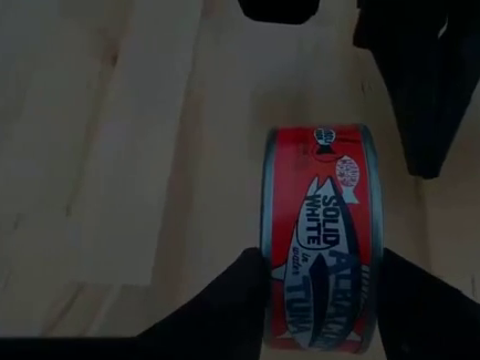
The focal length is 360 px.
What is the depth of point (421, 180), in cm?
19.9
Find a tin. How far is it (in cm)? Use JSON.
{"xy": [321, 247], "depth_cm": 9.6}
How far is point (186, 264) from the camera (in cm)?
17.6
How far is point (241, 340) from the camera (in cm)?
7.3
